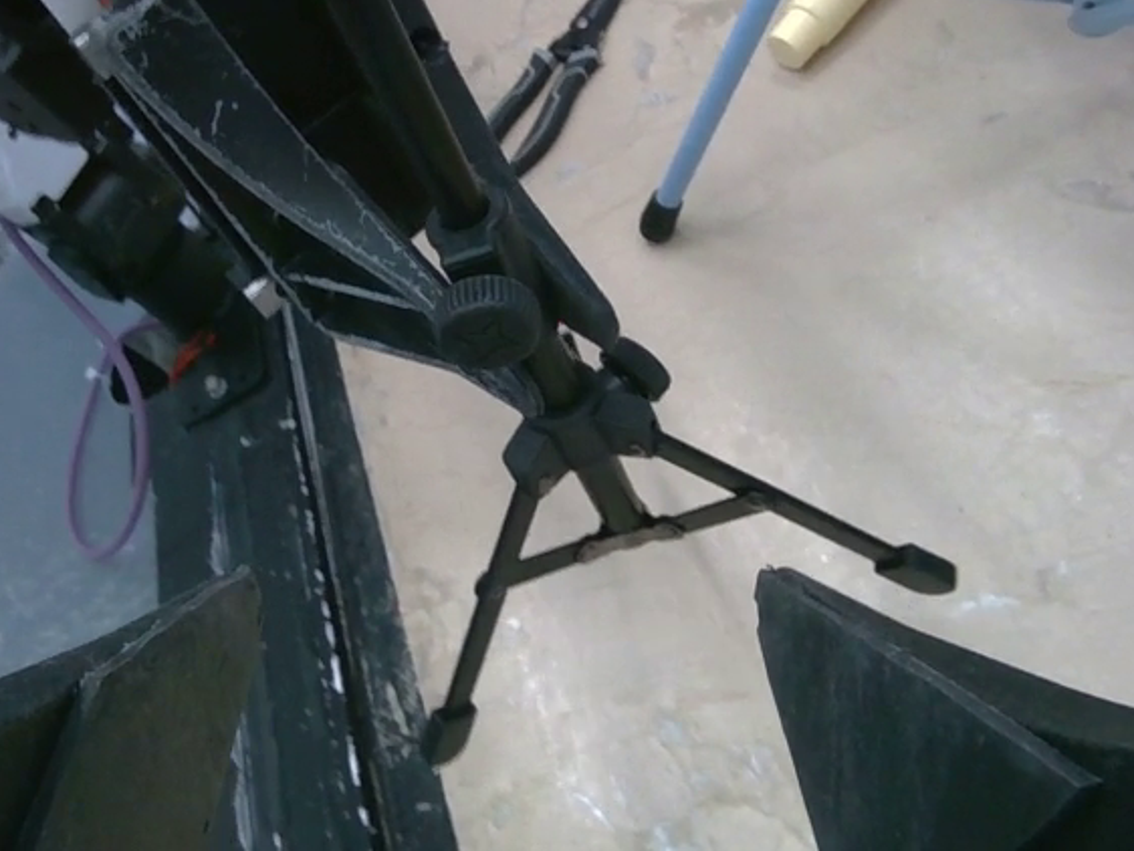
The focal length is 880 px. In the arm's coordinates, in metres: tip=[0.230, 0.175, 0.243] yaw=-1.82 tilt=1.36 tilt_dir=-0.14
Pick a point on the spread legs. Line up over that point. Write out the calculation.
Spread legs: pixel (598, 489)
Spot straight below the gripper: (796, 795)
Error right in the image ≈ -0.013 m
Error up in the image ≈ 0.061 m
Image right, in the arm's axes = (cos(yaw), sin(yaw)) = (cos(-1.82), sin(-1.82)) = (-0.247, -0.969)
Image up, in the arm's axes = (-sin(yaw), cos(yaw)) = (0.969, -0.247)
Move = error right · image right + error up · image up = -0.013 · (-0.247, -0.969) + 0.061 · (0.969, -0.247) = (0.062, -0.002) m
Target = tip + move = (0.230, 0.175) + (0.062, -0.002) = (0.292, 0.173) m
Distance to move = √(0.062² + (-0.002)²) = 0.062 m
Already lined up (within 0.02 m)? 0.062 ≥ 0.02, so no
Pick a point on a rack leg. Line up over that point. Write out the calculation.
Rack leg: pixel (729, 65)
Spot straight below the gripper: (796, 795)
Error right in the image ≈ 0.044 m (measured in the arm's xy plane; from this camera angle, the point appears left of the landing spot)
Error up in the image ≈ 0.278 m
Image right, in the arm's axes = (cos(yaw), sin(yaw)) = (cos(-1.82), sin(-1.82)) = (-0.247, -0.969)
Image up, in the arm's axes = (-sin(yaw), cos(yaw)) = (0.969, -0.247)
Move = error right · image right + error up · image up = 0.044 · (-0.247, -0.969) + 0.278 · (0.969, -0.247) = (0.259, -0.111) m
Target = tip + move = (0.230, 0.175) + (0.259, -0.111) = (0.489, 0.064) m
Distance to move = √(0.259² + (-0.111)²) = 0.282 m
Already lined up (within 0.02 m)? 0.282 ≥ 0.02, so no
